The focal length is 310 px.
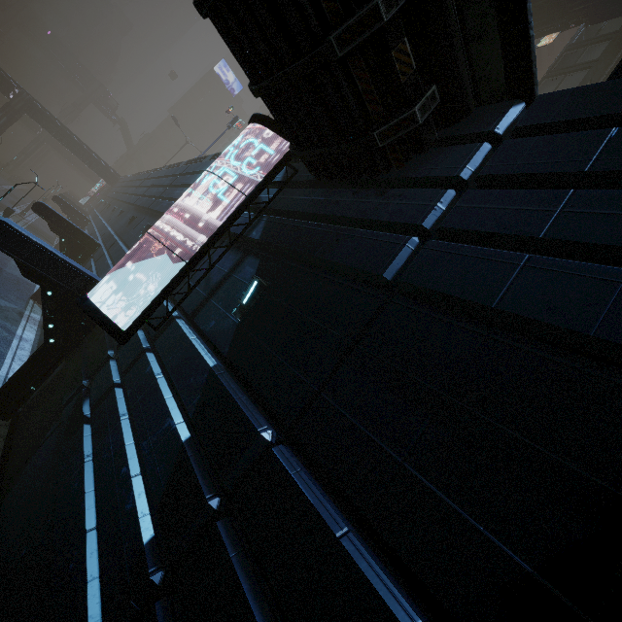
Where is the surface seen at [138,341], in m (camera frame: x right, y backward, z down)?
(-4.10, -7.39, 0.73)

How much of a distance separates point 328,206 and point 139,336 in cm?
542

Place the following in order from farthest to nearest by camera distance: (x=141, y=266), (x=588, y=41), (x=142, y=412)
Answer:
(x=588, y=41) → (x=141, y=266) → (x=142, y=412)

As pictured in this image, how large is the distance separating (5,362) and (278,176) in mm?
12434

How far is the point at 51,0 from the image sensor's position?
76500 mm

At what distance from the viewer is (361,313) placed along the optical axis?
4.22 meters

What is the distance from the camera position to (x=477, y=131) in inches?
187

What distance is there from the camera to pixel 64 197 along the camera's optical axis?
4041 centimetres

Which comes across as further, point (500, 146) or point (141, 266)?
point (141, 266)

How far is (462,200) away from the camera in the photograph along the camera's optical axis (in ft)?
13.4

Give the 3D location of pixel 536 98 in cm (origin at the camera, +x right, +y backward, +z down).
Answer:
(321, -441, -301)

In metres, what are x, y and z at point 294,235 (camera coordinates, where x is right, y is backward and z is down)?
(-0.31, -6.08, -1.47)

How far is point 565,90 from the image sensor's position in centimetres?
418

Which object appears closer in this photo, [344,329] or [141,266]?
[344,329]

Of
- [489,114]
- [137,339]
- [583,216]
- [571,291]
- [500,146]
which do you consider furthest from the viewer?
[137,339]

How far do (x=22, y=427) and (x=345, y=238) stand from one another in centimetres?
1084

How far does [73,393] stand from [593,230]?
10.3m

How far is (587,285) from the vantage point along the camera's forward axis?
8.72ft

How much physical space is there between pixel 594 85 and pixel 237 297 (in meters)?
6.22

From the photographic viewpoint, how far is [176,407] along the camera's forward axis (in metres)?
5.11

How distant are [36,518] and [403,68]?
9.80m

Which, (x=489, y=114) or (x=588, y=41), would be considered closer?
(x=489, y=114)

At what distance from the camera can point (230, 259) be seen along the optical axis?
7656mm
